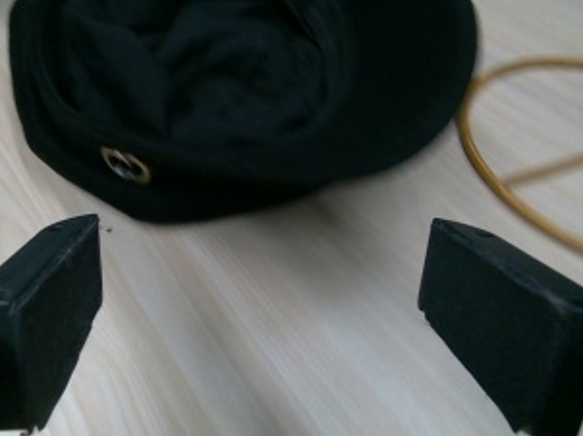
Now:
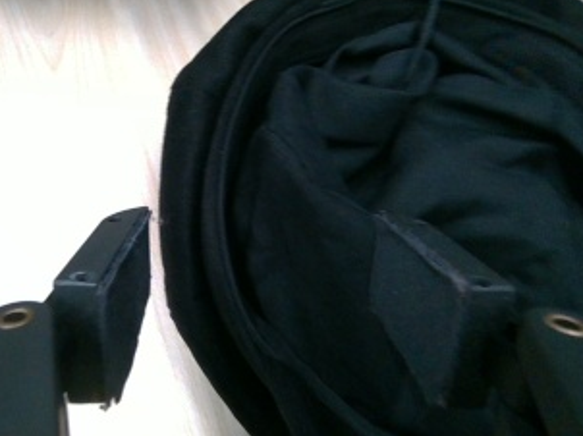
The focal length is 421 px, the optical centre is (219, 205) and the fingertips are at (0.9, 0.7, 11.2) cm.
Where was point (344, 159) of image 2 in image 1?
[147, 41]
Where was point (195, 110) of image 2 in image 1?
[25, 18]
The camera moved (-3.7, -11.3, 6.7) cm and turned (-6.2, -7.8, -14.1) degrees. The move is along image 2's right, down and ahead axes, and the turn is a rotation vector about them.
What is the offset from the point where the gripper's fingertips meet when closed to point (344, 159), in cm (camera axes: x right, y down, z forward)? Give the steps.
Same point in image 1: (147, 41)
Lens distortion: small
With the camera's turn undone = (147, 41) rotated by (6.2, 7.8, 14.1) degrees = (252, -18)
Disparity in y = -18 - 159 = -177 px
Pixels from centre = -18 - 205 = -223 px
Depth = (focal length × move down - pixels from centre × move ahead) / disparity = (421 × (-11.3) - (-223) × 6.7) / (-177) = (-4757.3 - (-1494.1)) / (-177) = -3263.2 / (-177) = 18.4 cm
Right of the camera = (x - centre x) × depth / focal length = (344 - 219) × 18.4 / 421 = 5.5 cm
Down from the camera = (y - centre y) × depth / focal length = (159 - 205) × 18.4 / 421 = -2.0 cm
From the fingertips = (right, down, depth) - fingertips = (5.5, -2.0, 18.4) - (0.9, 0.7, 11.2) = (4.6, -2.7, 7.2) cm
Between the fingers? no
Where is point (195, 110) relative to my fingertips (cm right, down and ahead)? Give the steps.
Same point in image 1: (25, 18)
Lens distortion: small
With the camera's turn undone = (25, 18) rotated by (6.2, 7.8, 14.1) degrees = (137, -65)
Disparity in y = -65 - 110 = -175 px
Pixels from centre = -65 - 205 = -270 px
Depth = (focal length × move down - pixels from centre × move ahead) / disparity = (421 × (-11.3) - (-270) × 6.7) / (-175) = (-4757.3 - (-1809)) / (-175) = -2948.3 / (-175) = 16.8 cm
Right of the camera = (x - centre x) × depth / focal length = (195 - 219) × 16.8 / 421 = -1.0 cm
Down from the camera = (y - centre y) × depth / focal length = (110 - 205) × 16.8 / 421 = -3.8 cm
From the fingertips = (right, down, depth) - fingertips = (-1.0, -3.8, 16.8) - (0.9, 0.7, 11.2) = (-1.9, -4.5, 5.6) cm
Between the fingers? no
